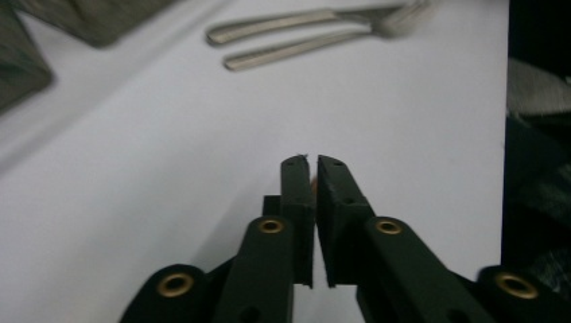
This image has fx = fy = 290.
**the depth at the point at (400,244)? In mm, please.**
64 mm.

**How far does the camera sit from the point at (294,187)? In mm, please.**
87 mm.

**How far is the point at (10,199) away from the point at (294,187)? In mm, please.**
133 mm.

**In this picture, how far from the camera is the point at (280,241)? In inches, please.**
2.6 in.

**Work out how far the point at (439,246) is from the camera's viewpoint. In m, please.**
0.146 m.

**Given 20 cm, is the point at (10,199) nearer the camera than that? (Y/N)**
Y.

